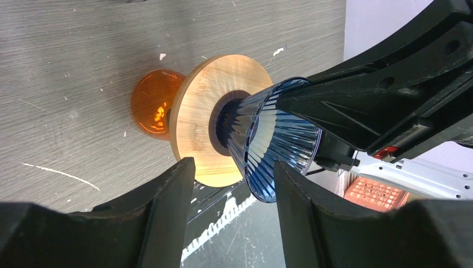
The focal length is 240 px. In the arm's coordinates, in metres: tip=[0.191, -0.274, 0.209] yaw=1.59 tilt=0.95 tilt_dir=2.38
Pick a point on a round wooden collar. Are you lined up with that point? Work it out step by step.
Round wooden collar: at (228, 77)
Where the gripper would land if lowered vertically: (184, 146)
Gap right in the picture ≈ 0.044 m
Gap up in the picture ≈ 0.050 m
Picture right, in the arm's axes = (cos(yaw), sin(yaw)) = (cos(1.59), sin(1.59)) = (-0.019, 1.000)
Picture up, in the arm's axes = (-sin(yaw), cos(yaw)) = (-1.000, -0.019)
Move = gap right × picture right + gap up × picture up = 0.044 × (-0.019, 1.000) + 0.050 × (-1.000, -0.019) = (-0.051, 0.043) m
Target = tip + move = (0.191, -0.274) + (-0.051, 0.043) = (0.140, -0.231) m
Distance to move = √((-0.051)² + 0.043²) = 0.067 m
Lined up (within 0.02 m)? 0.067 ≥ 0.02, so no
